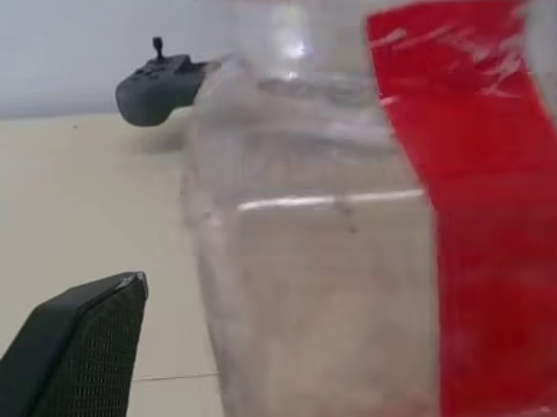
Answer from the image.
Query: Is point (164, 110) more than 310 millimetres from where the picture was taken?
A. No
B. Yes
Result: B
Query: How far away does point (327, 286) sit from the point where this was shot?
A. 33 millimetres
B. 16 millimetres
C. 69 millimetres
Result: C
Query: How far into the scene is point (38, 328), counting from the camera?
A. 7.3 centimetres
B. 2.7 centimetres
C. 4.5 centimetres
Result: A
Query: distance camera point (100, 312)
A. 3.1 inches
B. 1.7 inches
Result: A
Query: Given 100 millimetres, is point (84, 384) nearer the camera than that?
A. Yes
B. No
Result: A
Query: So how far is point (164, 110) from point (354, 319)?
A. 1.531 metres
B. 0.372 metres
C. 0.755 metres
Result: B
